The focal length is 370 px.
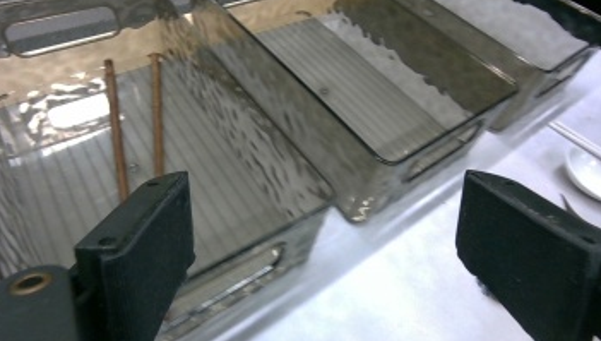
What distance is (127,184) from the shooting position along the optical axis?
0.876ft

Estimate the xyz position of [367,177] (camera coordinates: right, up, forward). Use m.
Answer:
(0.042, -0.004, 0.237)

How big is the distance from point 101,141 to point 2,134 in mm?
74

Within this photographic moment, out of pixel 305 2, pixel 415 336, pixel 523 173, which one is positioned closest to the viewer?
pixel 415 336

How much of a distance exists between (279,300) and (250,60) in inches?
7.22

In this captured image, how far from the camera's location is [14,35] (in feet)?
0.919

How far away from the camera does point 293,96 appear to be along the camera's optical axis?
10.55 inches

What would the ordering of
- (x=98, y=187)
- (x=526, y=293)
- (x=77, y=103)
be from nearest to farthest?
1. (x=526, y=293)
2. (x=98, y=187)
3. (x=77, y=103)

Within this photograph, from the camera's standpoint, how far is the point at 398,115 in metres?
0.358

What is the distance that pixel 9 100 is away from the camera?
303 millimetres

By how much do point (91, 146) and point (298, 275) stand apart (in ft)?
0.614

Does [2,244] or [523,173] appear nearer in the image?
[2,244]

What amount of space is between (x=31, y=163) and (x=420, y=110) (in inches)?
13.22

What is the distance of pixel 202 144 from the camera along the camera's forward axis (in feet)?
0.988

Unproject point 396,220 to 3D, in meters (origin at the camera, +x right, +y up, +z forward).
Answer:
(0.074, -0.038, 0.288)

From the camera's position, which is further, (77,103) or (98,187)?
(77,103)

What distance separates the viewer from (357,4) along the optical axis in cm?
38.3

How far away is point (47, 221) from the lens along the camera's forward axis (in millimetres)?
245

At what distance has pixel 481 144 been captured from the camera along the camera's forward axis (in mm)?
353

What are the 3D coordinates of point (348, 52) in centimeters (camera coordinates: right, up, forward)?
(5.3, 13.0, 40.8)

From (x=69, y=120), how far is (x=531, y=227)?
32.8 cm

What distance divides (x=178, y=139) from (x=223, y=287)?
14.5 centimetres

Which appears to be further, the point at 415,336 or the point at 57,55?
the point at 57,55
